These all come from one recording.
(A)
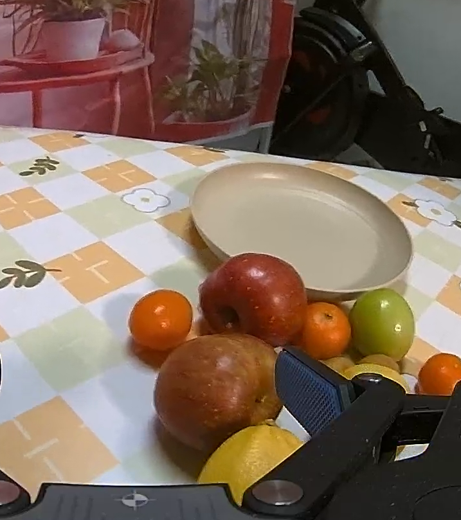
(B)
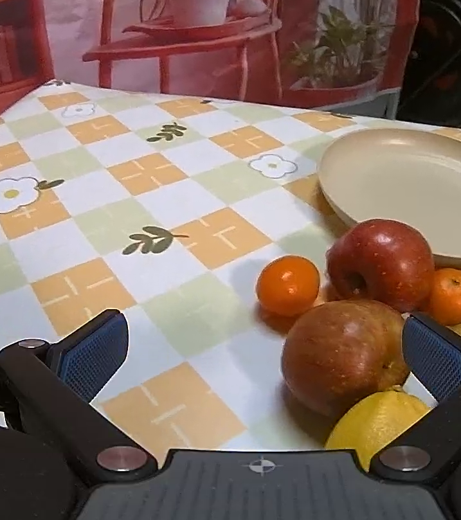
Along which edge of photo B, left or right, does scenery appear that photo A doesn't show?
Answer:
left
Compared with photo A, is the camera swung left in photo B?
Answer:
yes
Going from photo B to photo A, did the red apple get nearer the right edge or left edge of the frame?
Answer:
left edge
